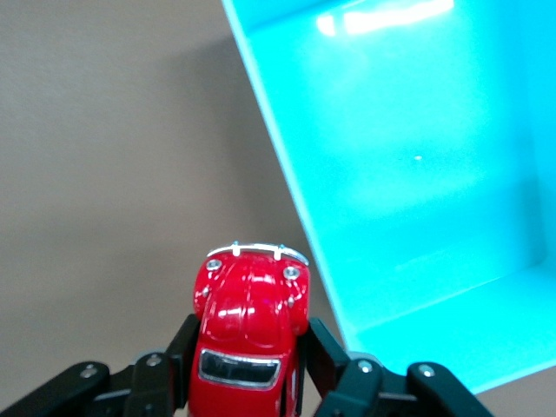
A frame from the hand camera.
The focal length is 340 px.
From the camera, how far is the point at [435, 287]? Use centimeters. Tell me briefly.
Close to 34.1cm.
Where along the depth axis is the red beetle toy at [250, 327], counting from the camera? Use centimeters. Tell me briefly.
11.5cm.
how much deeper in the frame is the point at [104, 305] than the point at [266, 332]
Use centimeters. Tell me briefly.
Roughly 19.8cm.
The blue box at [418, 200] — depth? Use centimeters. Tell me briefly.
31.2cm.
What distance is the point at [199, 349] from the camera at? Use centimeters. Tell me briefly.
That's 11.8cm.
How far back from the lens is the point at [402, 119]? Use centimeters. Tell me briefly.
Depth: 29.0cm.
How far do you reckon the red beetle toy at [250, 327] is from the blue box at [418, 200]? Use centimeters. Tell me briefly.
24.7cm
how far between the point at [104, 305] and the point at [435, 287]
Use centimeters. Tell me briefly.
Roughly 32.4cm in a straight line.
